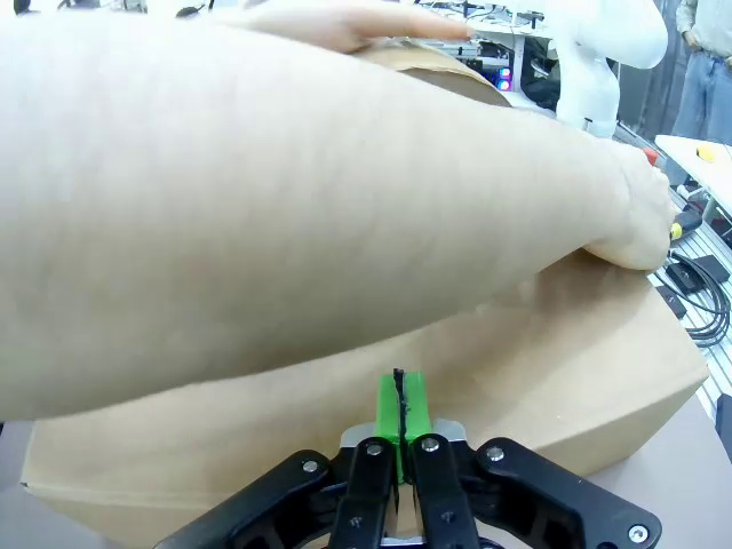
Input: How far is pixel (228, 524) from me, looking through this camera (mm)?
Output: 73 mm
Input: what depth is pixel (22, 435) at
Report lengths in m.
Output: 0.244 m
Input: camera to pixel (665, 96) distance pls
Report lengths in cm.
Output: 264.2 cm
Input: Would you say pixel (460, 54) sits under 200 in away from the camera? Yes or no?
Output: yes
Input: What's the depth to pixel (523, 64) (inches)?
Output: 81.7 in
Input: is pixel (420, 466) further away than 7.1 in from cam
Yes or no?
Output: no
